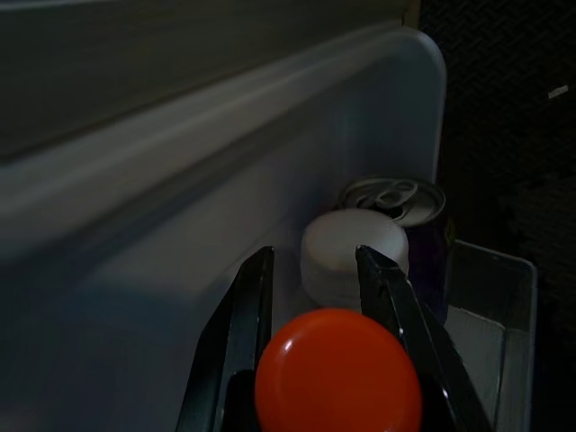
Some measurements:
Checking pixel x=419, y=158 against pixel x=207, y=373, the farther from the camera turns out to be pixel x=419, y=158.
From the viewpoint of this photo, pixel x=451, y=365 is 67 mm away.
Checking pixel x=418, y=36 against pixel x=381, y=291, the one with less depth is pixel x=381, y=291.
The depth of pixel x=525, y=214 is 758 mm.
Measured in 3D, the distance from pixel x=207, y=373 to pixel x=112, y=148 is 61 mm.
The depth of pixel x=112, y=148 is 92 mm.
